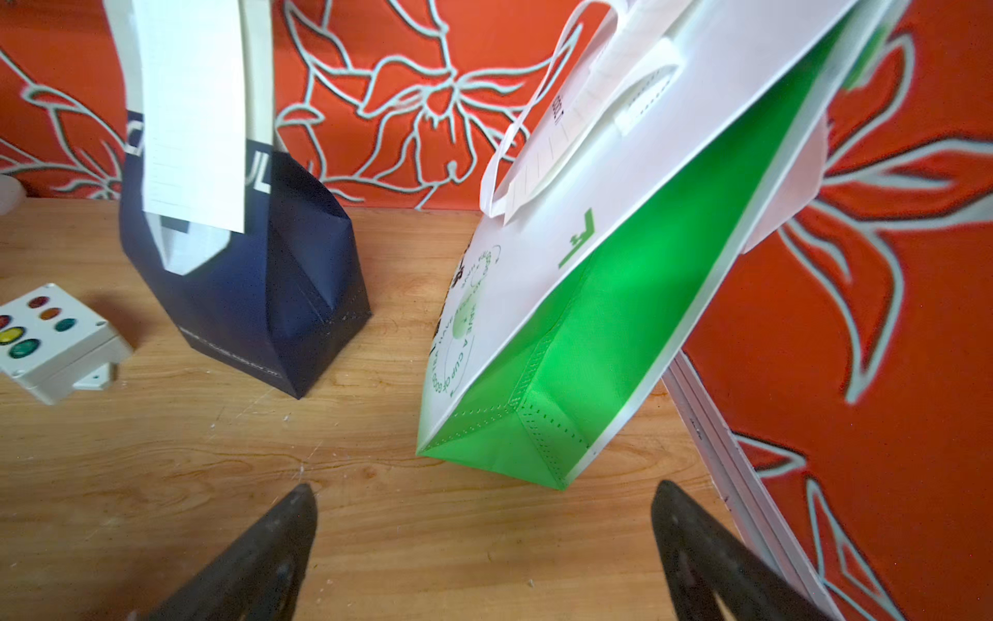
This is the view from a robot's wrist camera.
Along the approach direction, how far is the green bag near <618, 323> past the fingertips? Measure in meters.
approximately 0.083 m
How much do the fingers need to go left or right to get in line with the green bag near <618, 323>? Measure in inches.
right 2.5 in
